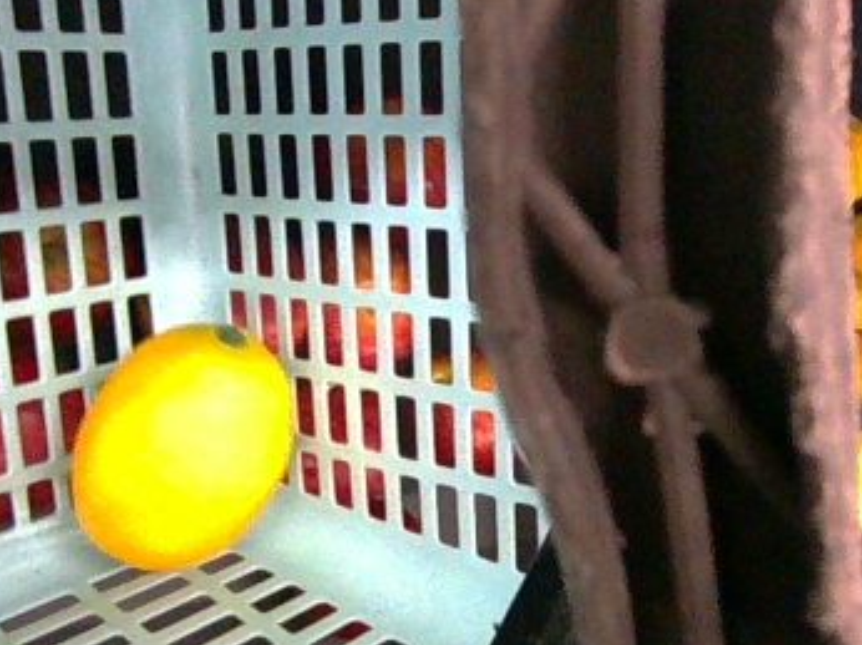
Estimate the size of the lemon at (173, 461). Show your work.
Actual size ≈ 8.0 cm
Edge pixels: (112, 553), (256, 338)
Size in the image = √((256 - 112)² + (553 - 338)²) = 259 px
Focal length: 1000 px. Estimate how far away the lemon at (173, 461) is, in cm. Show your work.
Distance from the camera = focal length × actual size / size in the image = 1000 × 8.0 / 259 = 30.9 cm
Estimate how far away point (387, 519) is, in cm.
33.1
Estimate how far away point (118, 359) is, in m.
0.33
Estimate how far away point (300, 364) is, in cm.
33.8
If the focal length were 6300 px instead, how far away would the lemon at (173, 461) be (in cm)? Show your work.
Distance from the camera = focal length × actual size / size in the image = 6300 × 8.0 / 259 = 194.6 cm
